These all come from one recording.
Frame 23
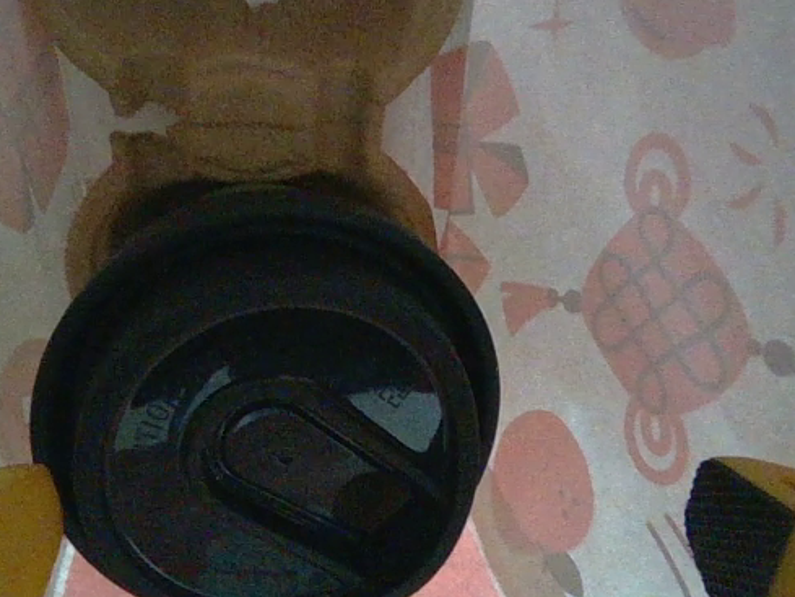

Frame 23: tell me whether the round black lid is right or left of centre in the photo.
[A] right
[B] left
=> [B]
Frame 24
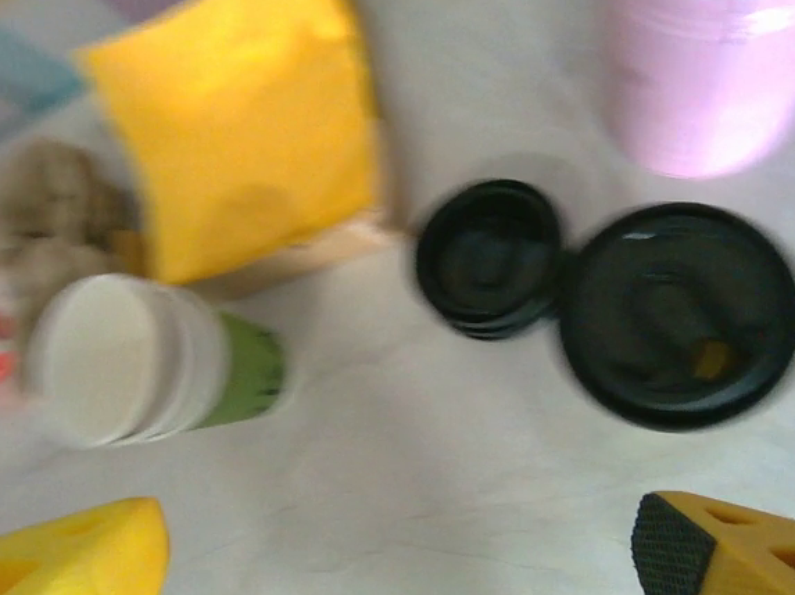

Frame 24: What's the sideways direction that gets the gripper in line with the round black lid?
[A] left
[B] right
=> [B]
